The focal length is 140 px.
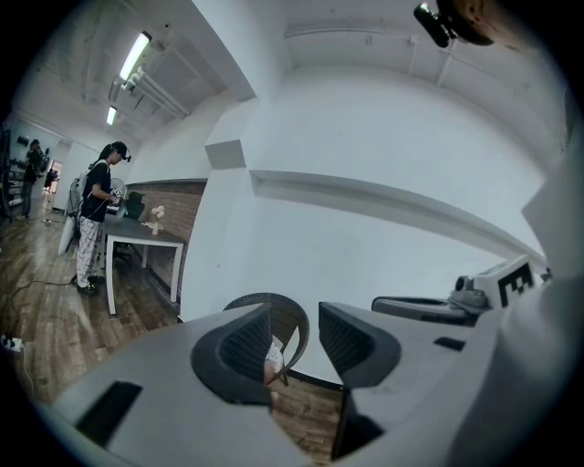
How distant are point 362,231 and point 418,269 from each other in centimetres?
44.7

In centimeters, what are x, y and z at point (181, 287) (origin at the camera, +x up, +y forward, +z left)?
(-61.0, 123.4, 125.7)

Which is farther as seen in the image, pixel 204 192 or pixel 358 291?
pixel 204 192

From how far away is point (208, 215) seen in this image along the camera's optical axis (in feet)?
3.13

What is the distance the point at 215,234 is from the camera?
0.90m

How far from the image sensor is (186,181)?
1337 mm

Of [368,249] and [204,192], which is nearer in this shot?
[368,249]

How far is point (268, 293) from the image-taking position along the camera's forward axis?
2.956 ft

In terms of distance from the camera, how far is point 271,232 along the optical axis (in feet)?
3.23

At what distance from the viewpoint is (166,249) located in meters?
1.39

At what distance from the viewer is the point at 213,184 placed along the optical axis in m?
1.00

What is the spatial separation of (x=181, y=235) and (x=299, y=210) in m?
1.41

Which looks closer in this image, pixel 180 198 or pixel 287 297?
pixel 287 297

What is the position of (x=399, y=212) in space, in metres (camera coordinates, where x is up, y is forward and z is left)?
(0.139, 0.755, -0.683)

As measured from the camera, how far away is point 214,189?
3.213 feet

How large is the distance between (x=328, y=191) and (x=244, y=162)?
2.066ft

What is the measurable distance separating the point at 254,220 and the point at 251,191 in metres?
0.23
